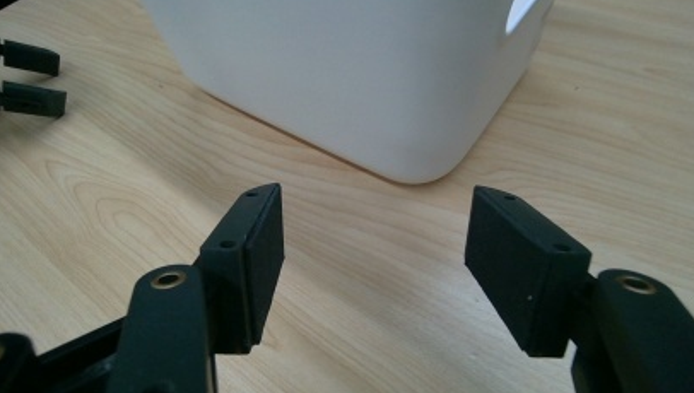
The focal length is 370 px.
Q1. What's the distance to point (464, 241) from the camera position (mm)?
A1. The depth is 207 millimetres.

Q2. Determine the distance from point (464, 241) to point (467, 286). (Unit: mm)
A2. Roughly 26 millimetres.

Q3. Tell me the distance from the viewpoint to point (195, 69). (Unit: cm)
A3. About 27.4 centimetres from the camera.

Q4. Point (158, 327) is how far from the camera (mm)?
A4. Point (158, 327) sits about 57 millimetres away.

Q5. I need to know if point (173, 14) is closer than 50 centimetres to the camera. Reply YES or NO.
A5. YES

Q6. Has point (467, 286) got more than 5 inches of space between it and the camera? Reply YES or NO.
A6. YES

